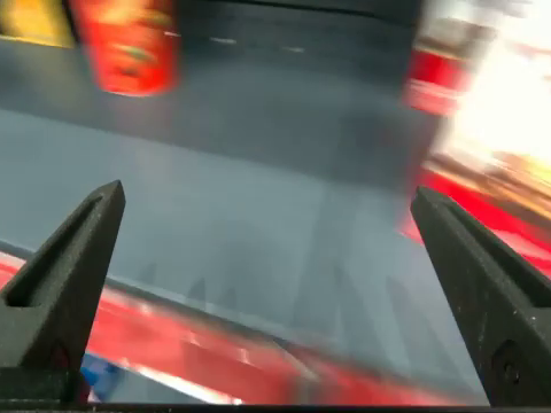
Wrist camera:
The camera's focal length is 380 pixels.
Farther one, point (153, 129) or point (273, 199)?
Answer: Point (153, 129).
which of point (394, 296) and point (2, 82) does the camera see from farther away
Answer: Point (2, 82).
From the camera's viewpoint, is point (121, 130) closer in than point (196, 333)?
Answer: No.
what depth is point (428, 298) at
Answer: 20.9 cm.
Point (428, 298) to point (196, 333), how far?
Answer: 12.6 cm.
